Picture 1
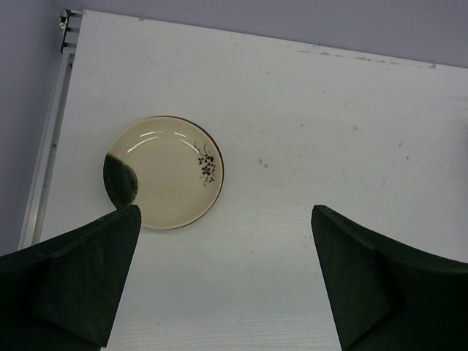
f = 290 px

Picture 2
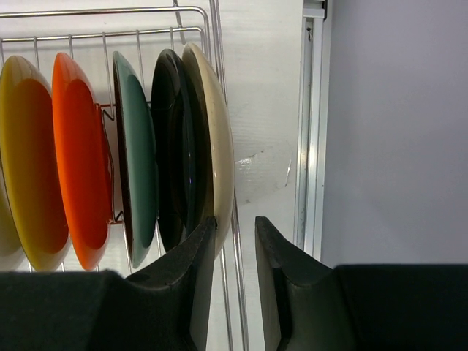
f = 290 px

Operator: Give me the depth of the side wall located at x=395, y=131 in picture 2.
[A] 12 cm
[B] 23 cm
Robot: B
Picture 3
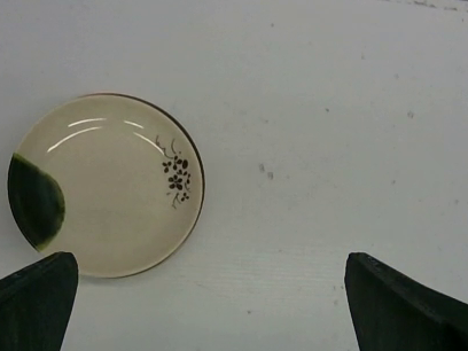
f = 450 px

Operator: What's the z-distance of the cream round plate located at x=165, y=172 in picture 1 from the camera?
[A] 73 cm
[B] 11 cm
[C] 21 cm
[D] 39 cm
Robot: D
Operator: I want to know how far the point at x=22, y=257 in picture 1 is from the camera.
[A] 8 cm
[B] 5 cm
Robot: A
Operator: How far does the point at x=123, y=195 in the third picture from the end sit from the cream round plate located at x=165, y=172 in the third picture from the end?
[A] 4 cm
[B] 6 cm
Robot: B
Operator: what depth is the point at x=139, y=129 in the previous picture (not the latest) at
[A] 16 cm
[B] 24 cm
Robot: A
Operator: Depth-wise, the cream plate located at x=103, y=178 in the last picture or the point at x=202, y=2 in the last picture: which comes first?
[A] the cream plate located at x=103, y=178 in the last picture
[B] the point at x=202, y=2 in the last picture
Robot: A
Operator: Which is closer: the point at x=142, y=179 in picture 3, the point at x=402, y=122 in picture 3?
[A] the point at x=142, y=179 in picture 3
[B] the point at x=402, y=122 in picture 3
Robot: A
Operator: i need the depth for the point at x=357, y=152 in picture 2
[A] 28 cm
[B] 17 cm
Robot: A
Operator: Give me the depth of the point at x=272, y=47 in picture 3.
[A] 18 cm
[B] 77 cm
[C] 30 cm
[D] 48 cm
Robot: D
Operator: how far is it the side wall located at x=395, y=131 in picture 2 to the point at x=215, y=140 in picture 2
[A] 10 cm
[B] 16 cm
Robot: B
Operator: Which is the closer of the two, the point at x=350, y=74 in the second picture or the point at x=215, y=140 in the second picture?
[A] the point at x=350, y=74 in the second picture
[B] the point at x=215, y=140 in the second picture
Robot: B
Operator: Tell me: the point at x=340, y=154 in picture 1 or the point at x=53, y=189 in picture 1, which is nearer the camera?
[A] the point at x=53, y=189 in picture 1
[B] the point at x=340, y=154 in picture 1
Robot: A
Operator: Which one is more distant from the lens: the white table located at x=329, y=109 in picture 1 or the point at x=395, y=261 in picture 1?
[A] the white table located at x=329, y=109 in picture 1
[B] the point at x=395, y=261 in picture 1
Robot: A
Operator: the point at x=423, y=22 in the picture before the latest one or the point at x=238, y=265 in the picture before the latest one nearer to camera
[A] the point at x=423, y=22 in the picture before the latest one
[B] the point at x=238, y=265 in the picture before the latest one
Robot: A
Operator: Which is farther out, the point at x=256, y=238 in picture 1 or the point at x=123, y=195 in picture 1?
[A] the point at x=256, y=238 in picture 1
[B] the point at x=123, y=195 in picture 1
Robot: A
